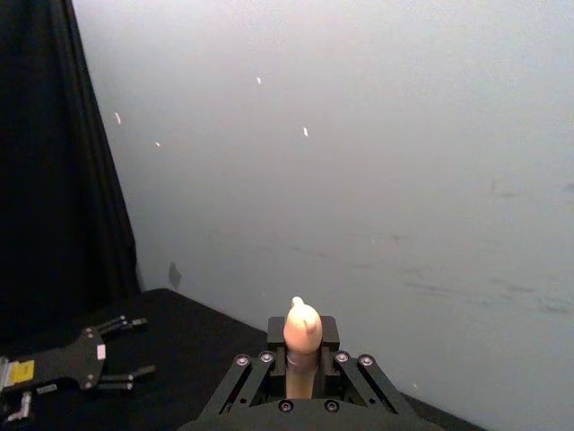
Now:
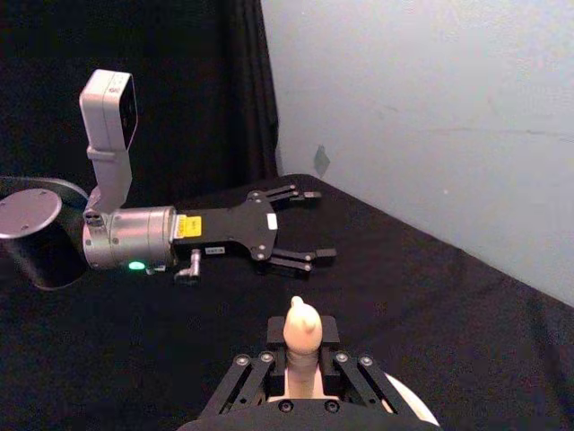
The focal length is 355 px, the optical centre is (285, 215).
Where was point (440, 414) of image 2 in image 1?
out of view
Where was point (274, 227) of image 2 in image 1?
[103, 357]
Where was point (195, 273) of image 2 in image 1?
[25, 415]
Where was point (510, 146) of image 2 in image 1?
[290, 259]
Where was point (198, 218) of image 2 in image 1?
[31, 362]
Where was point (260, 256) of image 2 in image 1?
[88, 385]
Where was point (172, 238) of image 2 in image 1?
[2, 387]
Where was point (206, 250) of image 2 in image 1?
[38, 390]
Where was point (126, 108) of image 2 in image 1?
out of view
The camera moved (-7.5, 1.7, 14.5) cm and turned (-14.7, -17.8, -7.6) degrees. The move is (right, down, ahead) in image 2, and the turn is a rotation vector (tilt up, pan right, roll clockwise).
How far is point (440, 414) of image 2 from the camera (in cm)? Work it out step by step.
Match in image 1: out of view, so can't triangulate
Depth ~ 28.8 cm
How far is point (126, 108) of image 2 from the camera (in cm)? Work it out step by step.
Match in image 1: out of view, so can't triangulate
Depth ~ 23.4 cm
